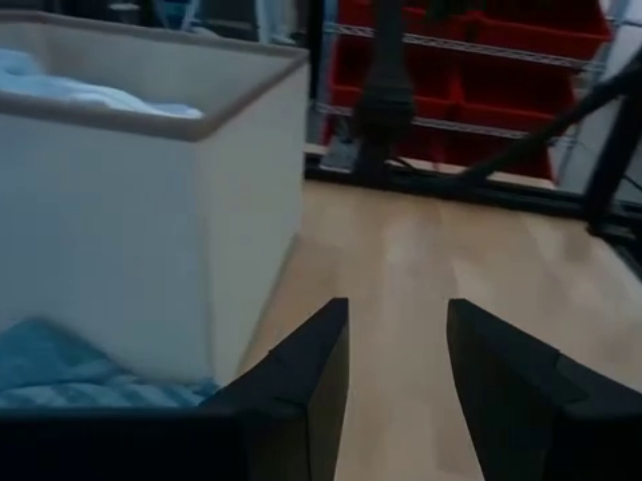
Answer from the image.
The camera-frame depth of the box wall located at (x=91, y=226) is 240 mm.
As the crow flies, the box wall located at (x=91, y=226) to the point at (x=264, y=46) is 279 mm.
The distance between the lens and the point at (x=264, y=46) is 438 mm.
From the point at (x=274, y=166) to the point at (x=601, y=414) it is 329 mm.
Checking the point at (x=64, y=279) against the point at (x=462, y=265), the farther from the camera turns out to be the point at (x=462, y=265).
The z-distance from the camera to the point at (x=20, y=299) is 276 mm.
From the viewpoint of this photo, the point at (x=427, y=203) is 673 mm away.
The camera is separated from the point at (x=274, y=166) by 360 mm.
